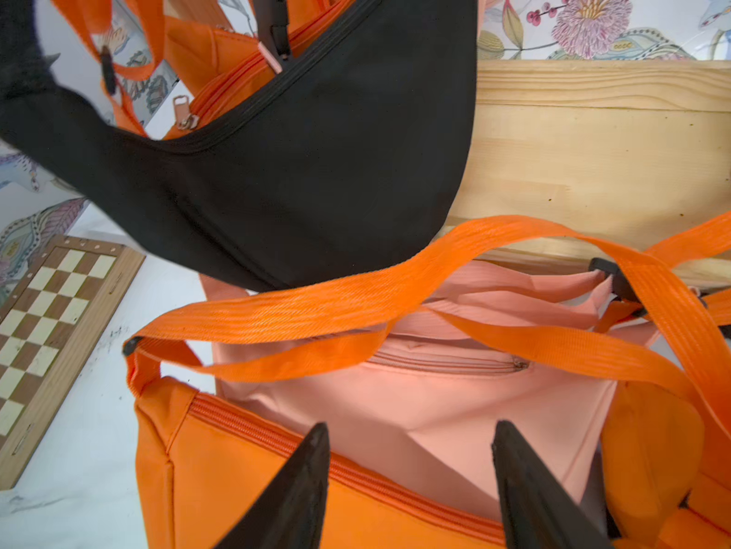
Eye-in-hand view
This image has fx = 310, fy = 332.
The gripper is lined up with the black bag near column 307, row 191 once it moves 66 millimeters to the left and 41 millimeters up.
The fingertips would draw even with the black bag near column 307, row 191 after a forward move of 126 millimeters.
